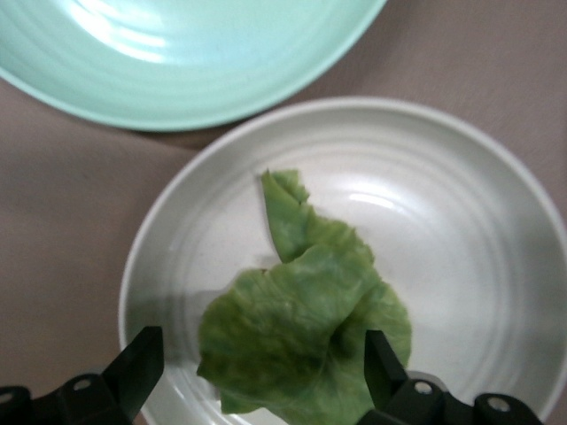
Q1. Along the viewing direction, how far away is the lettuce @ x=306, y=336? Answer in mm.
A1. About 148 millimetres from the camera.

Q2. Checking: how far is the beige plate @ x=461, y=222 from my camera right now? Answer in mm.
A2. 159 millimetres, roughly.

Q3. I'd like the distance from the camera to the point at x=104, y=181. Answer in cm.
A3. The camera is 15.9 centimetres from the point at x=104, y=181.

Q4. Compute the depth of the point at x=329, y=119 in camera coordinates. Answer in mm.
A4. That's 134 millimetres.

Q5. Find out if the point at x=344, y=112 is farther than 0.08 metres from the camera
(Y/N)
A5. Y

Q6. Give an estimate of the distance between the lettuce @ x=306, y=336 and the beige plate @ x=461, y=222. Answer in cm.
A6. The distance is about 8.9 centimetres.

